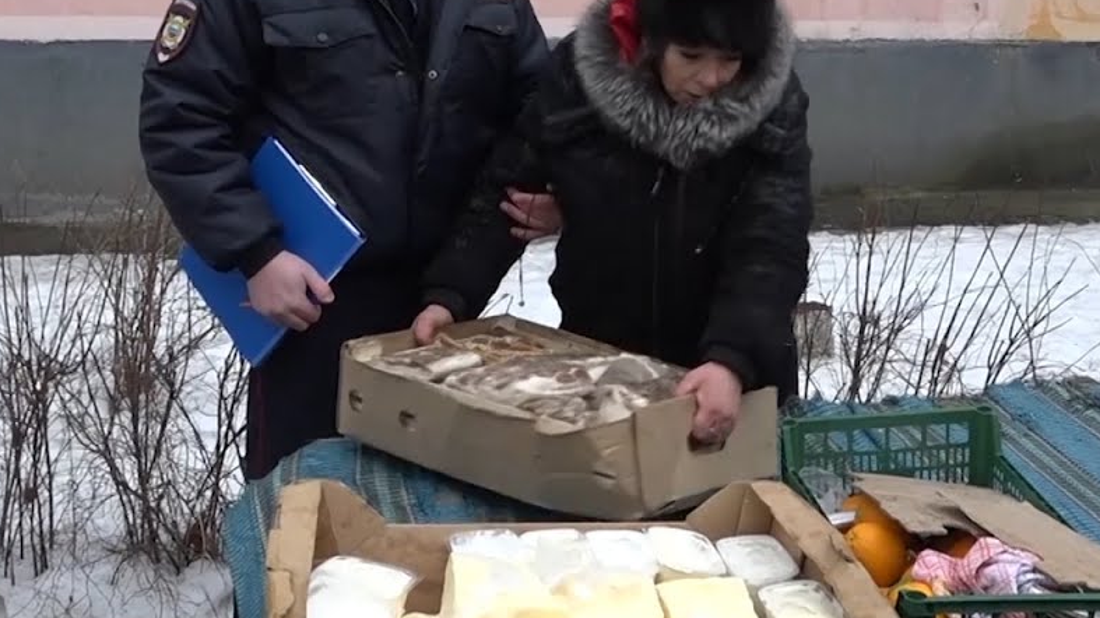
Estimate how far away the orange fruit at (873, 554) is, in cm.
169.6
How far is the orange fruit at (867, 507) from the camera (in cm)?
177.5
